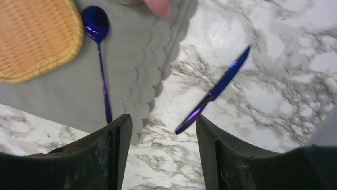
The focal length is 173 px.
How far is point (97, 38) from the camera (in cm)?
27.4
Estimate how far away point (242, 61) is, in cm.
30.6
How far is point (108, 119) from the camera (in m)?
0.337
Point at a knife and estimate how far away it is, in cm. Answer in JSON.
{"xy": [214, 90], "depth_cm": 32.3}
